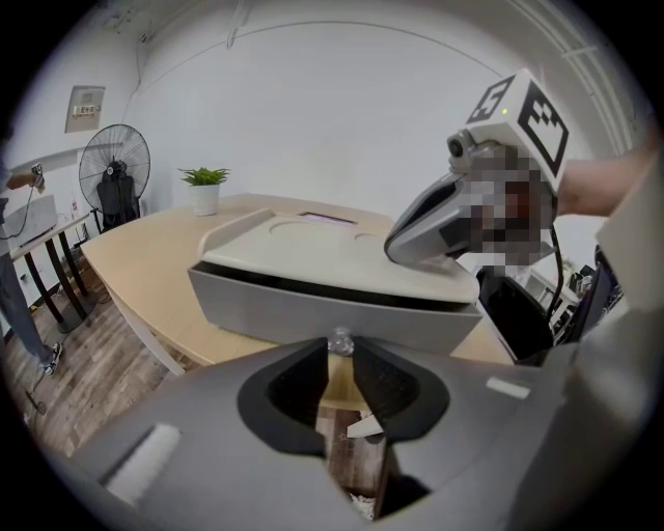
What distance separates the spot at pixel (215, 194) from the camera? Measure in inches. 16.3 inches
What distance separates the spot at pixel (338, 186) from the camera? Measure in inches. 36.1 inches
What distance separates the spot at pixel (197, 319) from the camera? Measure in inches. 4.9 inches
